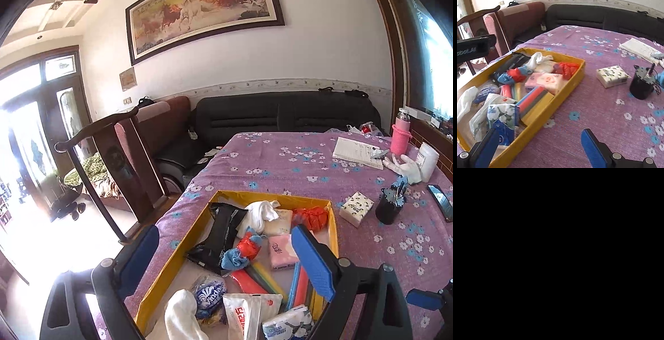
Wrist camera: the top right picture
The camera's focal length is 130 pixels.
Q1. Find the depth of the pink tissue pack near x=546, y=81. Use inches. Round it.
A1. 11 inches.

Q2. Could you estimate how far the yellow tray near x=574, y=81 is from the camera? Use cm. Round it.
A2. 28 centimetres.

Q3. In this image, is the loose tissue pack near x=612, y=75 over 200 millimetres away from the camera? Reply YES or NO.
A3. YES.

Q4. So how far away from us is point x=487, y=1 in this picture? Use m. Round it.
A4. 2.08 metres.

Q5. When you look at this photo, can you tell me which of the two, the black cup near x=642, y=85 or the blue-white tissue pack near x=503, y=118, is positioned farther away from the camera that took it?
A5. The black cup.

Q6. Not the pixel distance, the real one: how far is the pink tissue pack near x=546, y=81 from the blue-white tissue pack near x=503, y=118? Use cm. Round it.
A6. 13 centimetres.

